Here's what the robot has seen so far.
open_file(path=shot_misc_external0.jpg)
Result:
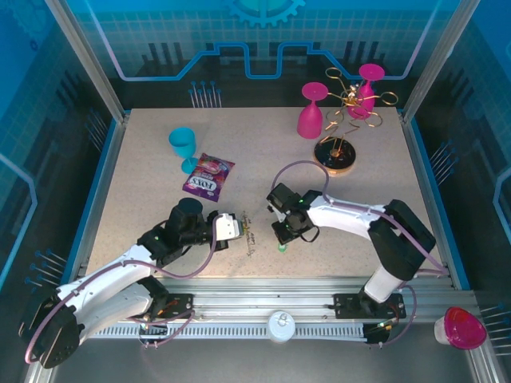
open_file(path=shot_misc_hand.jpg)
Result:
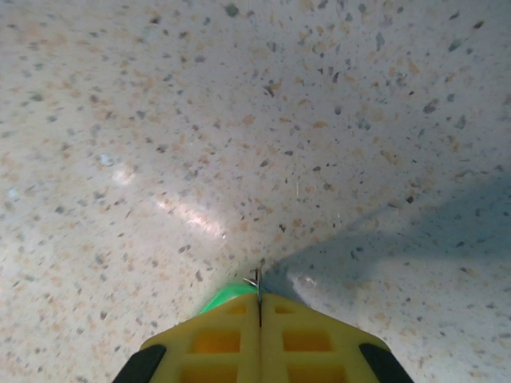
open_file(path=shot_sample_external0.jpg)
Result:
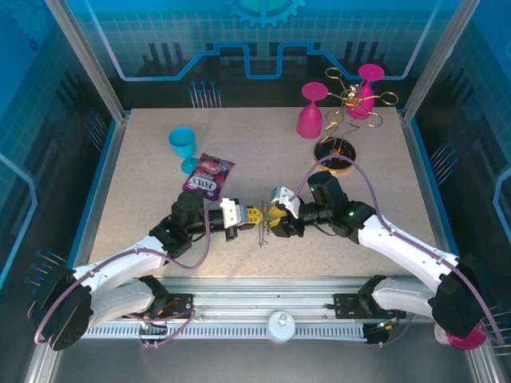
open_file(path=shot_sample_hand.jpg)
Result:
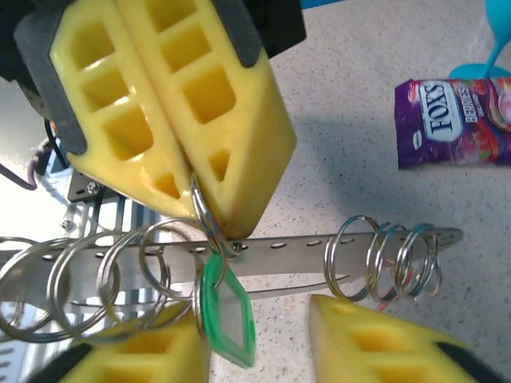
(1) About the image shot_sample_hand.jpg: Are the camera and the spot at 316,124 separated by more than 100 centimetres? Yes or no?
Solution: no
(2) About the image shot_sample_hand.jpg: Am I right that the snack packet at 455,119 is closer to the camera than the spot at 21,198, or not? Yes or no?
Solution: yes
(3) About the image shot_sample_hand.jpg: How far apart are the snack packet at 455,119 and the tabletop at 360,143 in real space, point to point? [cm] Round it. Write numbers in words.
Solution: ten centimetres
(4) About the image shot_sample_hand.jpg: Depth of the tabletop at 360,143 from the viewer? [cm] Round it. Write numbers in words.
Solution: thirty-six centimetres
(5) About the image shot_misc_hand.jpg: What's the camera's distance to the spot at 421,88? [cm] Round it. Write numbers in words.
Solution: nine centimetres
